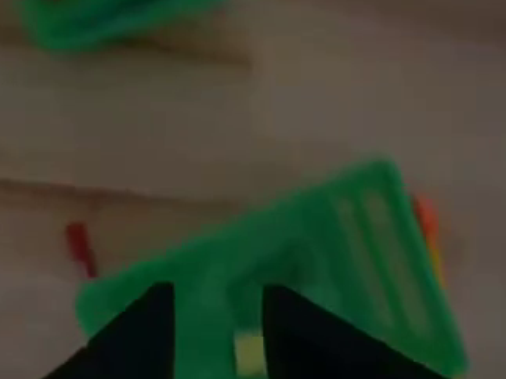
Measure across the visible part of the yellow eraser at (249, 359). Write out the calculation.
Real span ≈ 2.3 cm
Endpoints: (247, 333), (251, 375)
Span in the image = √((251 − 247)² + (375 − 333)²) = 42 px
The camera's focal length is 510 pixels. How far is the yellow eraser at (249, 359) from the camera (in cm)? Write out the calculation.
Depth = focal length × real span ÷ span in the image = 510 × 2.3 ÷ 42 = 27.9 cm
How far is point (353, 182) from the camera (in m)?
0.232
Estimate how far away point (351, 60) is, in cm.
28.0
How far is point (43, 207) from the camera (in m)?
0.261
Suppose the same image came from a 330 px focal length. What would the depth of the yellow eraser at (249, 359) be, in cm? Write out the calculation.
Depth = focal length × real span ÷ span in the image = 330 × 2.3 ÷ 42 = 18.1 cm
